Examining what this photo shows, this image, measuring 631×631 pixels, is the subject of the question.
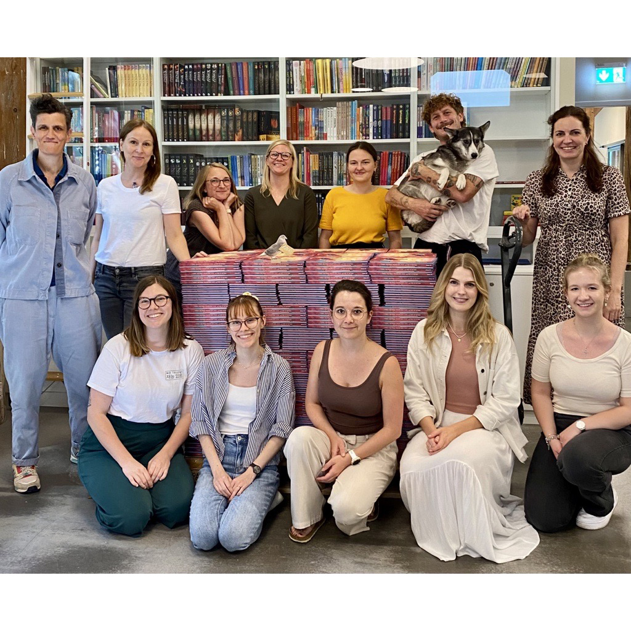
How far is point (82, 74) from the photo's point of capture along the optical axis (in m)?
5.64

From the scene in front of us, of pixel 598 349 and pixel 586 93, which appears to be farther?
pixel 586 93

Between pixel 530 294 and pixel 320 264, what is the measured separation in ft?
5.85

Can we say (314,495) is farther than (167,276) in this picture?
No

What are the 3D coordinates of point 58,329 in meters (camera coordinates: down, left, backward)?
(0.07, 1.23, -3.41)

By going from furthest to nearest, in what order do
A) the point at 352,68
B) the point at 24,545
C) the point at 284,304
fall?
1. the point at 352,68
2. the point at 284,304
3. the point at 24,545

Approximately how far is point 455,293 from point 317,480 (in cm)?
95

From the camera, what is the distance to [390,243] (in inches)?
161

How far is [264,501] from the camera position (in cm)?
290

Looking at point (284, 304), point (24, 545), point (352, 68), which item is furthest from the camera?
point (352, 68)

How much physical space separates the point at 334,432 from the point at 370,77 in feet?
10.9

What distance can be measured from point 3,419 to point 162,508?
2.17m

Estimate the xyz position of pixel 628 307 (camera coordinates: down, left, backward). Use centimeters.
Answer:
(-8, -302, -687)

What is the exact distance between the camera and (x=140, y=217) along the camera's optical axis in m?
3.53

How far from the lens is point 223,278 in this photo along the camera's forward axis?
3361 mm

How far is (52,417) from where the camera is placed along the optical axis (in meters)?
4.77

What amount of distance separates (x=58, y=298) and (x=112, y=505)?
1.06 m

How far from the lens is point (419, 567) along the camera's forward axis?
102 inches

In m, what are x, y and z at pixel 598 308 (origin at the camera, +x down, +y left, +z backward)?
(-0.03, -1.16, -2.91)

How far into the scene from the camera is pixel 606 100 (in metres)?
5.68

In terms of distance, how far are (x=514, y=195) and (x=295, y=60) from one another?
194 centimetres

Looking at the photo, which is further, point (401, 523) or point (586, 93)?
point (586, 93)

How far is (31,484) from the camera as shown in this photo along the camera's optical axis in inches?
133
